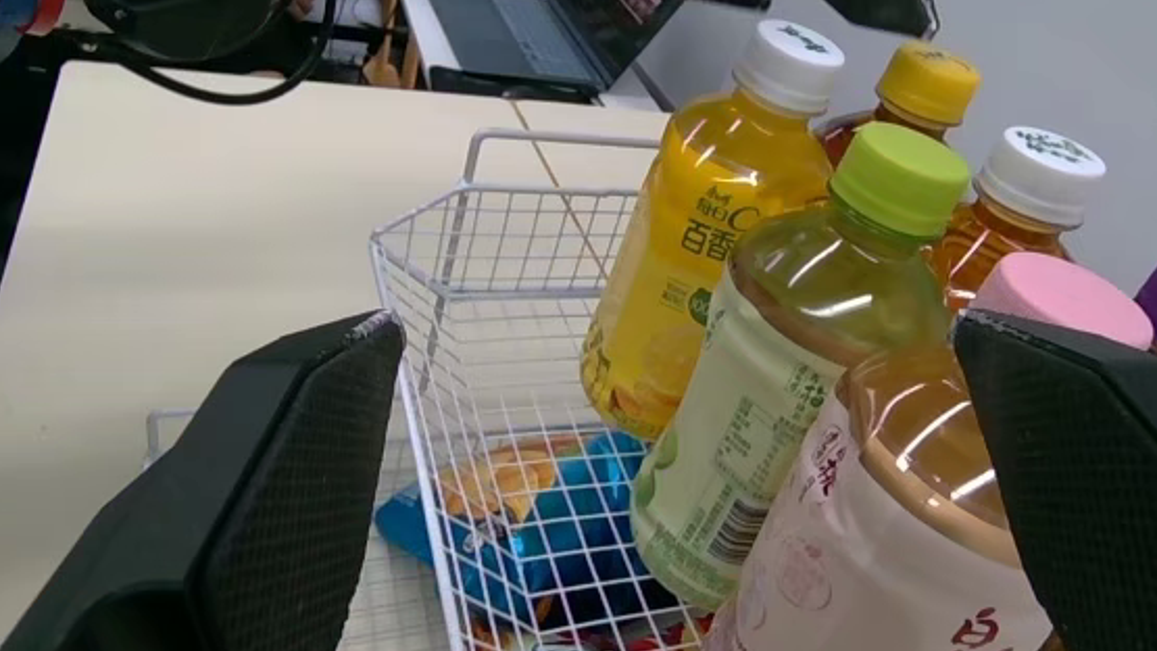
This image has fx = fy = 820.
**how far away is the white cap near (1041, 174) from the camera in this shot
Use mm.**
217 mm.

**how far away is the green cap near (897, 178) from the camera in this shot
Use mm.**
191 mm.

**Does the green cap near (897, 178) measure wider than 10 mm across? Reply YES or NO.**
YES.

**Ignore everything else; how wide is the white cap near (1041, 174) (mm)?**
27 mm.

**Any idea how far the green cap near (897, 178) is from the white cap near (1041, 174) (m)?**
0.054 m.

